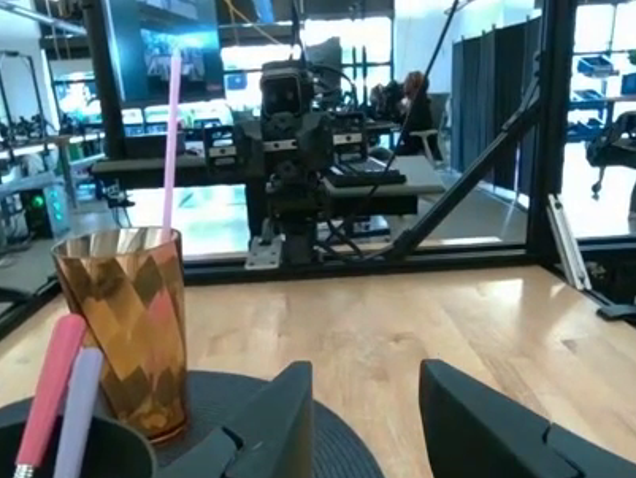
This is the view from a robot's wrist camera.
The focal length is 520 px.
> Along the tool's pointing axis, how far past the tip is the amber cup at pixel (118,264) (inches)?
Still 8.9 in.
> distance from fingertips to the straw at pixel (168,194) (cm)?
Approximately 31.7 cm.
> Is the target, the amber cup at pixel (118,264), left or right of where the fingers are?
Hmm, left.
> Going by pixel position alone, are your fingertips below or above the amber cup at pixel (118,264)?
In the image, the fingertips are below the amber cup at pixel (118,264).
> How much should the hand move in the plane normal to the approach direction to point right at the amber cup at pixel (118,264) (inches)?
Move 5.6 in left and 1.8 in down.
